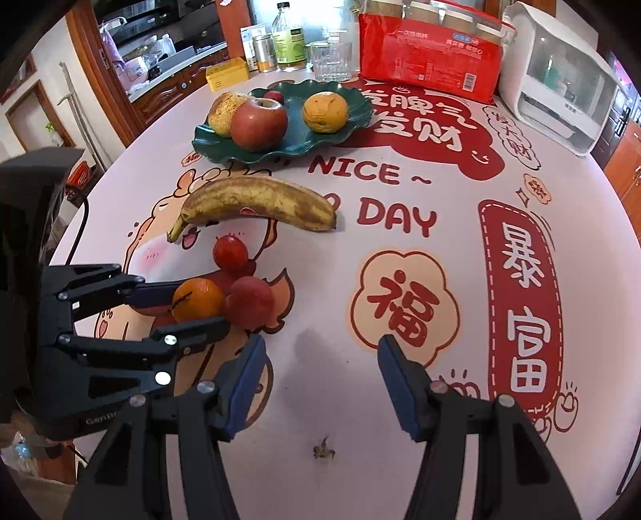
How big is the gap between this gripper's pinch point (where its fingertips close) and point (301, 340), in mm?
34

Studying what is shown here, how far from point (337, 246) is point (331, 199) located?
0.052 metres

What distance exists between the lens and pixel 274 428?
5.25 inches

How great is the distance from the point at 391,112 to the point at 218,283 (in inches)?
12.94

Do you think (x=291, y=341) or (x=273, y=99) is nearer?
(x=291, y=341)

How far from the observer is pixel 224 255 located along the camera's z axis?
0.170 meters

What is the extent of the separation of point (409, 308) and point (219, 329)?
0.129 metres

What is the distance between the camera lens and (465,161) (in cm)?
23.5

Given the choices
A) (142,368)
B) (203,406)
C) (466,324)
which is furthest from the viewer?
(466,324)

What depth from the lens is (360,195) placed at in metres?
0.214

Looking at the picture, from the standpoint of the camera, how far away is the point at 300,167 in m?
0.239

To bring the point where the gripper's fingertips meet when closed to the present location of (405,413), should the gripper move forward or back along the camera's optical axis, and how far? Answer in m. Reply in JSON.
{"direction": "back", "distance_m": 0.054}

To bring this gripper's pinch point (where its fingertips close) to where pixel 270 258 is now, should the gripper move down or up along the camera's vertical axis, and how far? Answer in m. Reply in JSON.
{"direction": "up", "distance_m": 0.050}

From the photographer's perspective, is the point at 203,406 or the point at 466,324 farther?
the point at 466,324

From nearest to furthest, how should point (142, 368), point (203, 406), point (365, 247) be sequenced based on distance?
point (203, 406), point (142, 368), point (365, 247)

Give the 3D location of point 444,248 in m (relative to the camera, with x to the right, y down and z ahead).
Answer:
(0.101, -0.022, 0.183)

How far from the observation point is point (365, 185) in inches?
8.64

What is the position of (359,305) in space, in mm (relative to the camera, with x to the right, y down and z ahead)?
(26, 21, 167)

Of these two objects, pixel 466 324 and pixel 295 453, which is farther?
pixel 466 324

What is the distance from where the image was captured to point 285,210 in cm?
18.0

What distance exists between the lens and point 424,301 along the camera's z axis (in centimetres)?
16.5

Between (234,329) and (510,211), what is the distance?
28.8 centimetres

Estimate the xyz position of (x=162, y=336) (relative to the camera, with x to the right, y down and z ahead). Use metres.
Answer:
(-0.086, 0.033, 0.109)

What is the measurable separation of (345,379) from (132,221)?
0.299 meters

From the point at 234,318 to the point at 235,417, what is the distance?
0.089 metres

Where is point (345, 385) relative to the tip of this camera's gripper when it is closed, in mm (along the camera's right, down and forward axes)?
(14, 34, 15)

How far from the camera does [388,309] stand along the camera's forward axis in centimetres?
16.4
